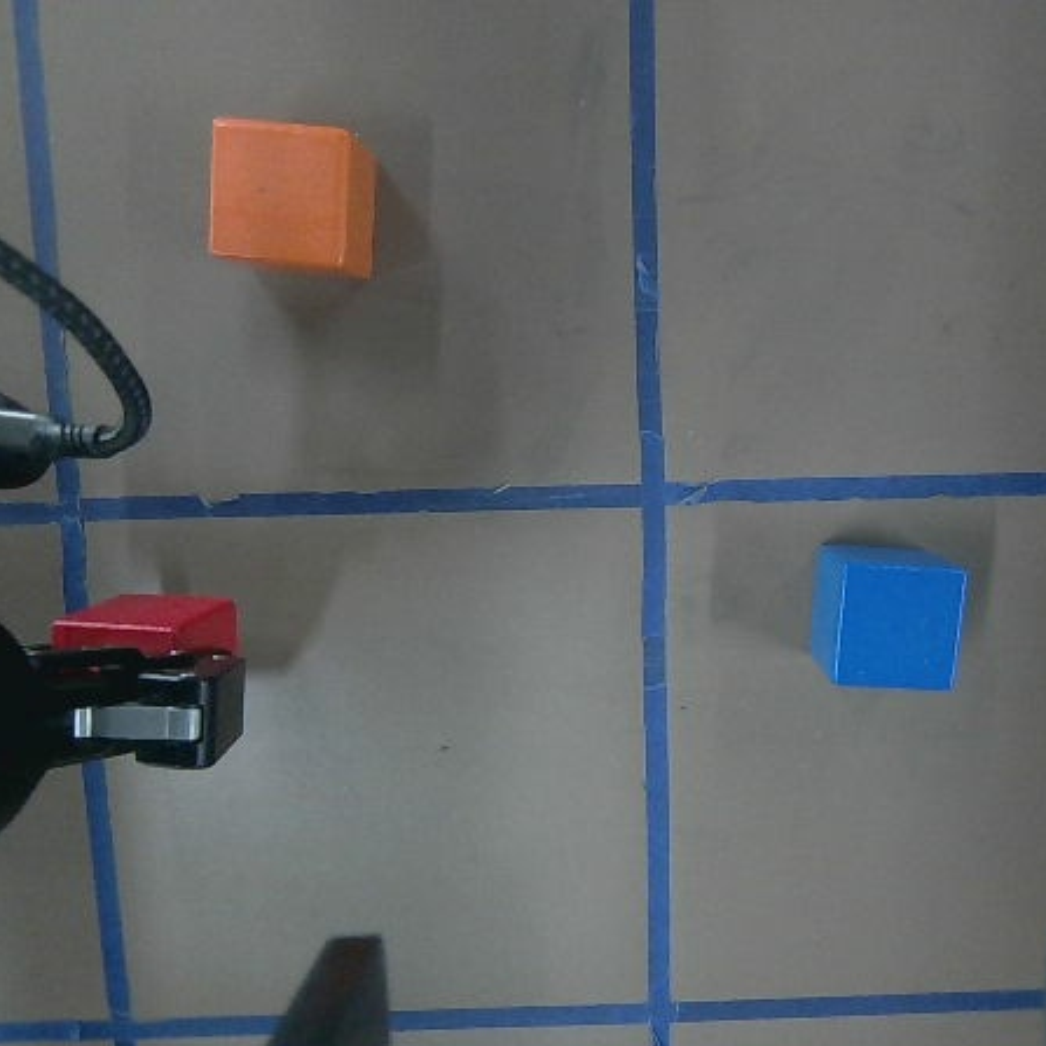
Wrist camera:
If this camera image were flipped horizontally twice, which side of the blue block seen at (x=888, y=609) would the orange block seen at (x=288, y=186) be on: left or right?
Left.
After a horizontal mirror of the image, is the orange block seen at (x=288, y=186) found to the left or right of the blue block seen at (x=888, y=609)?
Right.
Does a band rising from the image's bottom edge touch the blue block seen at (x=888, y=609) before it touches the orange block seen at (x=288, y=186)?
Yes.
